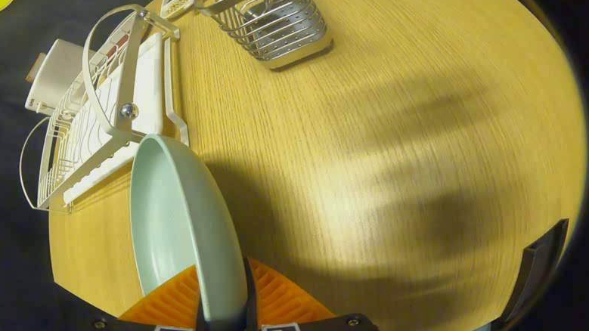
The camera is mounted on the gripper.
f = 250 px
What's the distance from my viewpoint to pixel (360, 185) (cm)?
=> around 15.3 centimetres
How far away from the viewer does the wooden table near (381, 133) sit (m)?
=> around 0.156 metres
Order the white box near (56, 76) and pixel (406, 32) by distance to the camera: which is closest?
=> pixel (406, 32)
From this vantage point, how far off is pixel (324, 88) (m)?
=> around 0.183 metres
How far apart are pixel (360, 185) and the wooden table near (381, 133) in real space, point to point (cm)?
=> around 4.1 centimetres
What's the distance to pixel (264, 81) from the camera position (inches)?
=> around 8.3 inches
